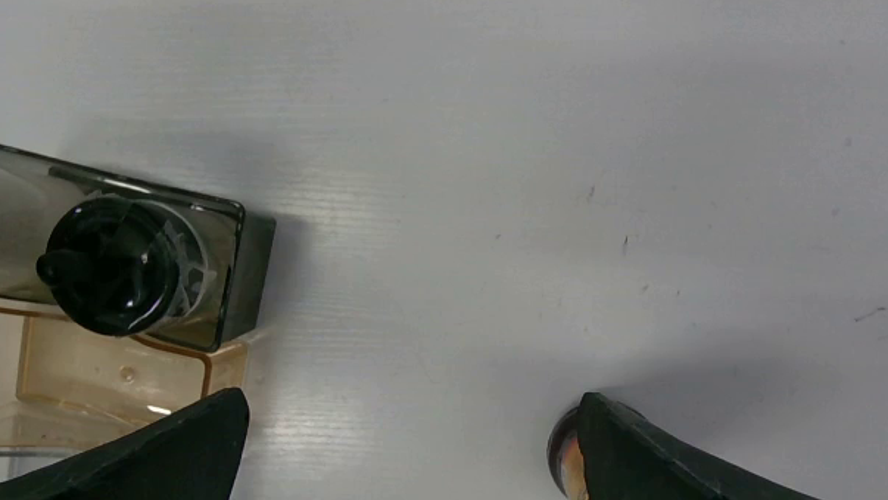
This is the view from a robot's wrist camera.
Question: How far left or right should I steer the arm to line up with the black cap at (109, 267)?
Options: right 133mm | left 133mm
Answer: left 133mm

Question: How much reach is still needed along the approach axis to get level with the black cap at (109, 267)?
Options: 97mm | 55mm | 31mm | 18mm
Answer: 97mm

